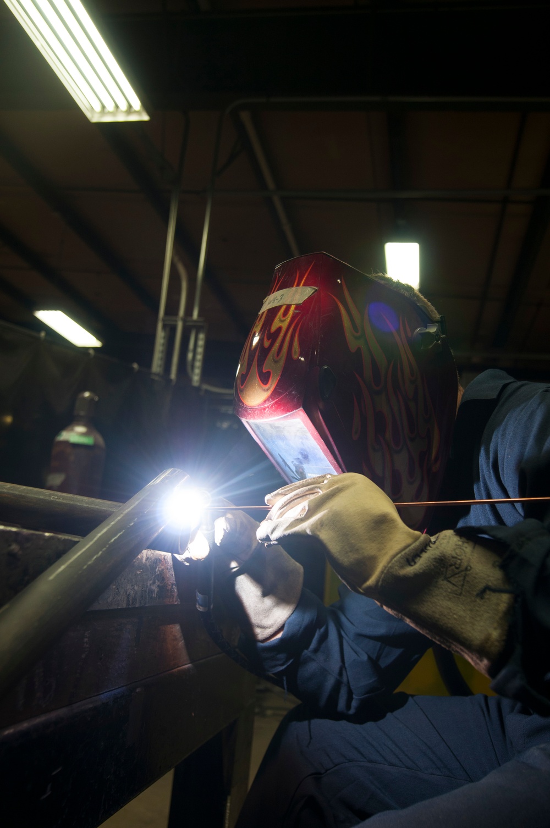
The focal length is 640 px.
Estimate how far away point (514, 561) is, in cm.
72.0
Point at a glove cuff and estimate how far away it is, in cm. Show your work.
Position in the image: (451, 595)
Opposite edges: (397, 556), (506, 636)
Size in the image = sqrt((506 - 397)**2 + (636 - 556)**2) = 135 px
Actual size ~ 15.7 cm
Distance = focal length * actual size / size in the image = 640 * 15.7 / 135 = 74.4 cm
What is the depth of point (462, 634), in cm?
72.2
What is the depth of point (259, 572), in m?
1.116
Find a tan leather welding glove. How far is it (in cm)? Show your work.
Position in the image: (399, 561)
Opposite edges: (280, 489), (506, 628)
Size in the image = sqrt((506 - 280)**2 + (628 - 489)**2) = 265 px
Actual size ~ 31.4 cm
Distance = focal length * actual size / size in the image = 640 * 31.4 / 265 = 75.8 cm
